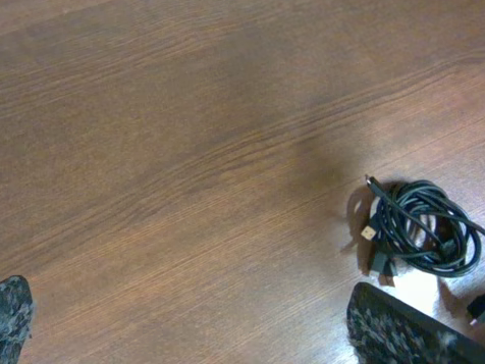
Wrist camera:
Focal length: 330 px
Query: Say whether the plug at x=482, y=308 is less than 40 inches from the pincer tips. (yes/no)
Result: Yes.
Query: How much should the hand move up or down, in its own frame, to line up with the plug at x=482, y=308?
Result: Down 8.7 inches.
